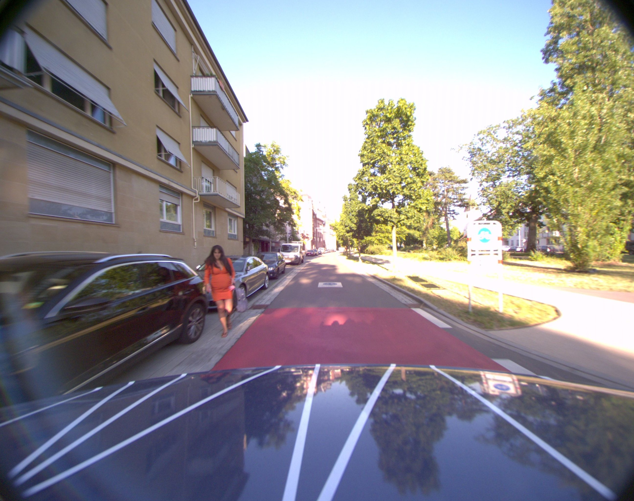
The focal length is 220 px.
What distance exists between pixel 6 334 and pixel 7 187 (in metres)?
5.97

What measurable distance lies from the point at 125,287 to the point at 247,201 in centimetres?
2153

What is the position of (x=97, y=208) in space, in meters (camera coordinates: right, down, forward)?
(-7.20, -1.46, 7.24)

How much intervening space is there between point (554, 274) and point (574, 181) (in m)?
4.19

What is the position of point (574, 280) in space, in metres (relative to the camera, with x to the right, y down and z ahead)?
(9.84, 1.07, 8.56)

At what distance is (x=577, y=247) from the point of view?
1012cm

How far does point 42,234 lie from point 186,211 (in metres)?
6.60

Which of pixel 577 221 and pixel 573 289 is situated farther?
pixel 577 221

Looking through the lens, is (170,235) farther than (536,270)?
No

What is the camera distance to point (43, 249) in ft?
18.6

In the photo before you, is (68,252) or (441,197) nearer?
(68,252)

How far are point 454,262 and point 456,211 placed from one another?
1894 inches

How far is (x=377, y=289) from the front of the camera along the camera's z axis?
29.9 feet

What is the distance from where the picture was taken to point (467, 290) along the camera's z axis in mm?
8230

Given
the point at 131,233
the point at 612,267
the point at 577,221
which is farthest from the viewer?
the point at 612,267

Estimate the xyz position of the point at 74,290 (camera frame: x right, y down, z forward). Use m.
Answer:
(-2.39, 0.37, 2.19)

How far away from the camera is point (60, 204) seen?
20.3 ft

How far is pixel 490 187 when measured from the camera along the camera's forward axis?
34.9 meters

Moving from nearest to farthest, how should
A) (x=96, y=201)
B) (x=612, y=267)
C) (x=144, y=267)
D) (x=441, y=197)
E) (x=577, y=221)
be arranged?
(x=144, y=267)
(x=96, y=201)
(x=577, y=221)
(x=612, y=267)
(x=441, y=197)

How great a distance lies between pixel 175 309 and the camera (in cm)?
403

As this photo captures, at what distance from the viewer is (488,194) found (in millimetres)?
33153

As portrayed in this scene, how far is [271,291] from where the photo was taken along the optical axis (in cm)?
921

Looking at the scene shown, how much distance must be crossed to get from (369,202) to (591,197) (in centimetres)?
921
